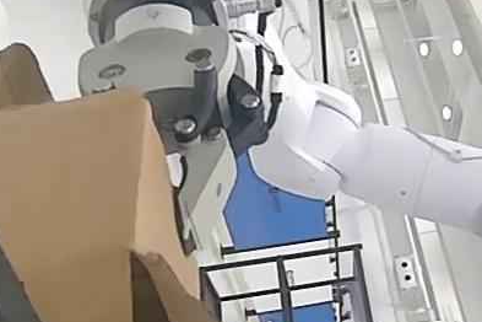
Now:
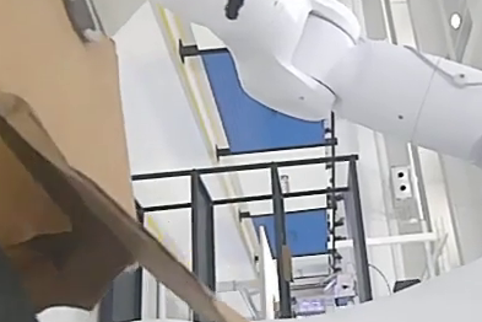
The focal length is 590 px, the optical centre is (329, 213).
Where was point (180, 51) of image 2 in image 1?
hidden
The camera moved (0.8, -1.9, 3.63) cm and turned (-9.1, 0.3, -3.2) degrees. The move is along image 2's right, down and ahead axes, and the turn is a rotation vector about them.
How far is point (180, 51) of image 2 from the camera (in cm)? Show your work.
Same point in image 1: hidden, so can't triangulate
Depth by eye ≈ 426.2 cm
